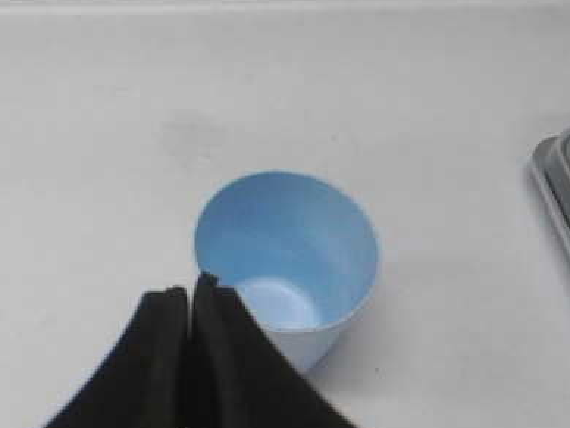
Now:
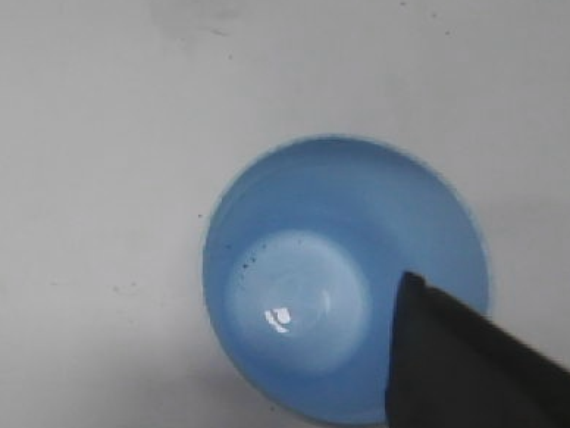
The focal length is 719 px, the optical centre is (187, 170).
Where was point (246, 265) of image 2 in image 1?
hidden
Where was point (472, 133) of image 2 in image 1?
[389, 216]
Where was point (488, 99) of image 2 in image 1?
[398, 195]
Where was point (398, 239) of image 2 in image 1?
[331, 260]
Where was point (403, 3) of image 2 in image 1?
[334, 137]
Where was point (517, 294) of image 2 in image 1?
[431, 323]
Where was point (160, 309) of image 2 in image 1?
hidden
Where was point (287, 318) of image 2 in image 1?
hidden
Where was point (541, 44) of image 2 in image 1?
[432, 161]
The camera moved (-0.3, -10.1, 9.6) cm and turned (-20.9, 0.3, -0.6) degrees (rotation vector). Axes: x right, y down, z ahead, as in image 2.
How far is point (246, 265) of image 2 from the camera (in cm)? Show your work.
In image 1: hidden, so can't triangulate
Estimated depth ~ 26.8 cm
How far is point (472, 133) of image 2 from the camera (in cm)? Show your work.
In image 1: (389, 216)
Lens distortion: small
Without the rotation = (389, 216) rotated by (20.9, -0.3, 0.6) degrees = (395, -51)
Parallax in y = -51 - 133 = -184 px
Pixels from centre = -51 - 170 = -221 px
Depth = (focal length * move down - pixels from centre * move ahead) / parallax = (719 * (-10.1) - (-221) * 9.6) / (-184) = (-7261.9 - (-2121.6)) / (-184) = -5140.3 / (-184) = 27.9 cm
